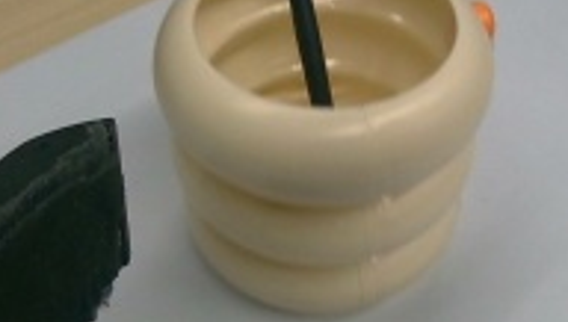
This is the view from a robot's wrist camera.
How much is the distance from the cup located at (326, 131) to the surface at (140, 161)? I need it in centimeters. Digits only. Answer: 13.9
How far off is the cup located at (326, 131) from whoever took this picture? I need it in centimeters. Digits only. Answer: 16.7
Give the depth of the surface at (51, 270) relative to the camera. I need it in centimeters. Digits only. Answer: 7.5
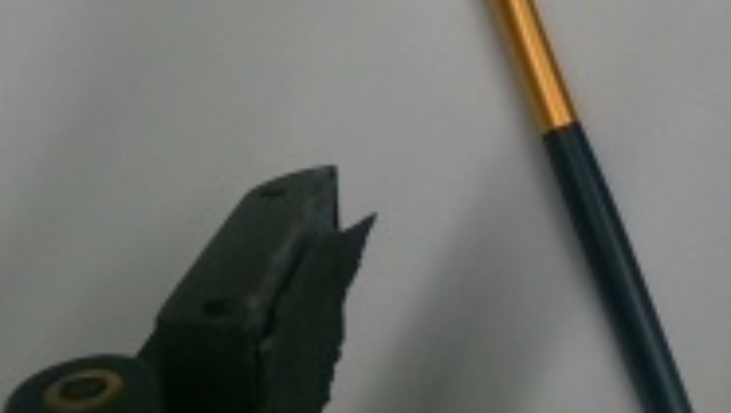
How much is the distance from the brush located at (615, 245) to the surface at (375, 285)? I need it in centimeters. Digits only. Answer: 4.3
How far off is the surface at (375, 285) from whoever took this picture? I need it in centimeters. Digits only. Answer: 15.2
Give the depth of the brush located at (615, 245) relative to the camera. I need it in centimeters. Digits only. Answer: 14.8
